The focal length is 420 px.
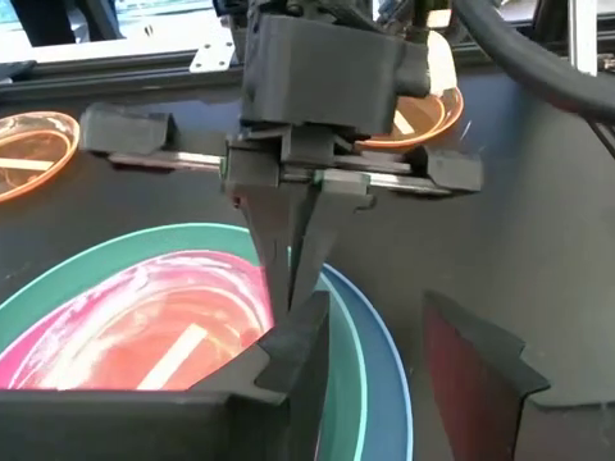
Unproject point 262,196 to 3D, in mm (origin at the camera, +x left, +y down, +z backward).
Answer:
(19, -15, -182)

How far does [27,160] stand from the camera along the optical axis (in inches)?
18.57

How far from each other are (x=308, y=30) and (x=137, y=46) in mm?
594

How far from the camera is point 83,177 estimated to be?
0.445m

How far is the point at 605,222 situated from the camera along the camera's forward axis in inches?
12.57

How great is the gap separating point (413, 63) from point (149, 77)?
0.501 metres

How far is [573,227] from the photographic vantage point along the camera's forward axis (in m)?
0.320

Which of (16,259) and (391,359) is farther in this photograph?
(16,259)

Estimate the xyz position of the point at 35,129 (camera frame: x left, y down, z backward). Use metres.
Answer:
(0.316, -0.117, -0.502)

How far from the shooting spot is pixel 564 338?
259mm

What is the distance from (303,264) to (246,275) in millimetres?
85

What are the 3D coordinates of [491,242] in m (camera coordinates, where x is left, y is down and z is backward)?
(-0.147, 0.010, -0.321)

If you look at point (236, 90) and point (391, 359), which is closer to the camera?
point (391, 359)

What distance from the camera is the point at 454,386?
3.19 inches

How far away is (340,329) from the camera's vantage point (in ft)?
0.813

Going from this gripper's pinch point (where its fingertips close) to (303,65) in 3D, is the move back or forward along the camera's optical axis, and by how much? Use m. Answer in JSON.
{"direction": "forward", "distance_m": 0.028}

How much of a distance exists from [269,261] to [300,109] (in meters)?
0.077

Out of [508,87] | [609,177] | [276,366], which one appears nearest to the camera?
[276,366]

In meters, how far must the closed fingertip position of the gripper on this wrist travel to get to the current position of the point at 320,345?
0.030

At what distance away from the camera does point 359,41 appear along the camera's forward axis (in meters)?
0.133

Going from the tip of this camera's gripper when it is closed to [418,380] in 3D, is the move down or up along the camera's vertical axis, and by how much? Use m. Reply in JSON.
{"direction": "down", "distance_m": 0.075}

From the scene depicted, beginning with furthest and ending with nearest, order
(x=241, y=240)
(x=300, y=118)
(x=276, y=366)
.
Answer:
(x=241, y=240), (x=300, y=118), (x=276, y=366)

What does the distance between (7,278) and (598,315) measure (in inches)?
18.06

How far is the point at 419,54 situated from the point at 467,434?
11.7 centimetres

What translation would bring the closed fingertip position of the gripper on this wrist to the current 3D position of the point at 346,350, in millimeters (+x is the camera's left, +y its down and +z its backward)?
(-5, 49, -131)

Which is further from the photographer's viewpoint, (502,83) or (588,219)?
(502,83)

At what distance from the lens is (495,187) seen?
362mm
